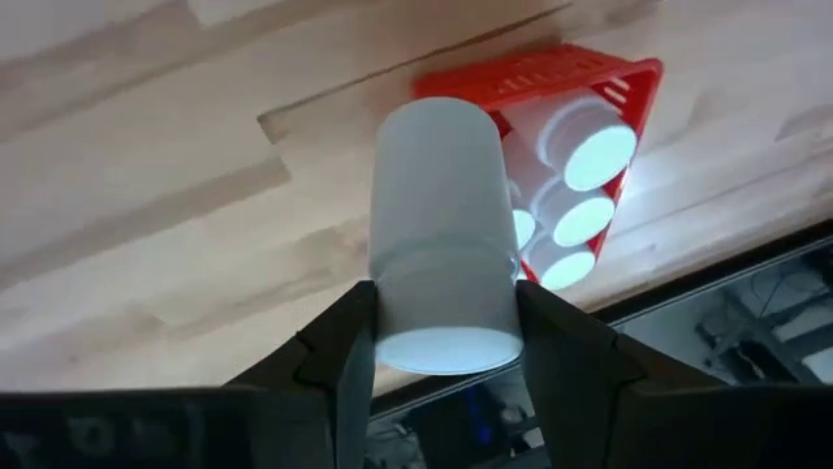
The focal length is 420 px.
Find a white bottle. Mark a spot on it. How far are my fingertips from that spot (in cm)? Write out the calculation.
Where the fingertips would meet: at (456, 303), depth ≈ 10.9 cm
White bottle: at (444, 249), depth ≈ 9.7 cm
Forward = object depth - fingertip depth = 9.7 - 10.9 = -1.2 cm
Right of the fingertips ≈ -0.4 cm
Down from the fingertips ≈ -1.4 cm
Straight-line distance = √(forward² + right² + down²) = √((-1.2)² + (-0.4)² + (-1.4)²) = 1.9 cm
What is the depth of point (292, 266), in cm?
28.3
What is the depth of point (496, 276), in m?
0.10
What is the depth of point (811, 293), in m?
2.69
